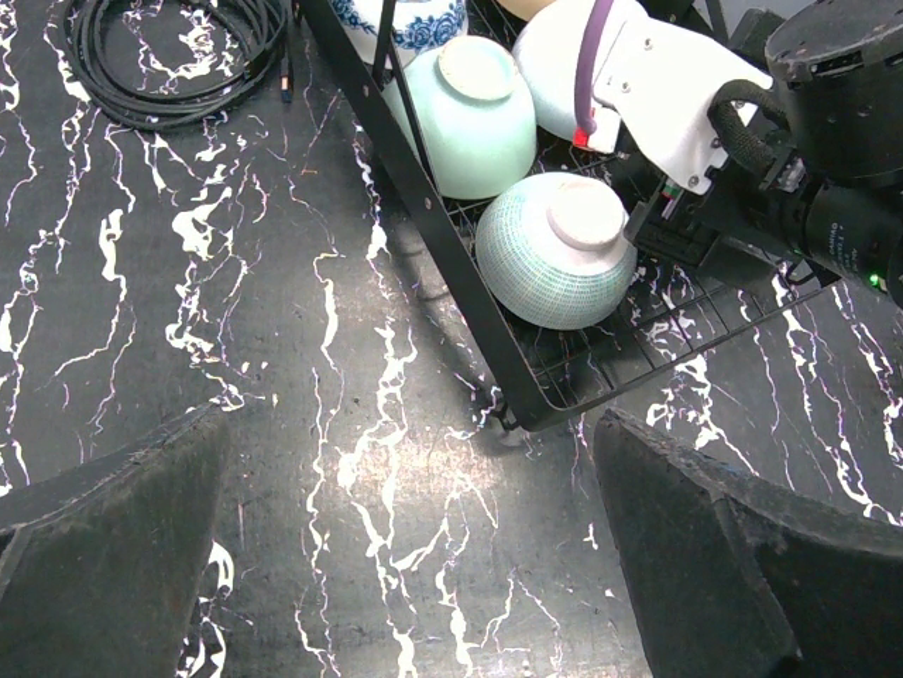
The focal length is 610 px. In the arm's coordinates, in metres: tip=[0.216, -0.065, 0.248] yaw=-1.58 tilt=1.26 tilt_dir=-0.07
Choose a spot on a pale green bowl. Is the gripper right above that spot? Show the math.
Pale green bowl: pixel (470, 98)
Spot straight below the gripper: (345, 517)
Gap right in the picture ~ 0.060 m
Gap up in the picture ~ 0.245 m
Picture right, in the arm's axes = (cos(yaw), sin(yaw)) = (cos(-1.58), sin(-1.58)) = (-0.009, -1.000)
Picture up, in the arm's axes = (-sin(yaw), cos(yaw)) = (1.000, -0.009)
Move = gap right * picture right + gap up * picture up = 0.060 * (-0.009, -1.000) + 0.245 * (1.000, -0.009) = (0.244, -0.062) m
Goal = tip + move = (0.216, -0.065) + (0.244, -0.062) = (0.460, -0.127) m
Length of the move = sqrt(0.244**2 + (-0.062)**2) = 0.252 m
Lined up (within 0.02 m)? 0.252 >= 0.02, so no
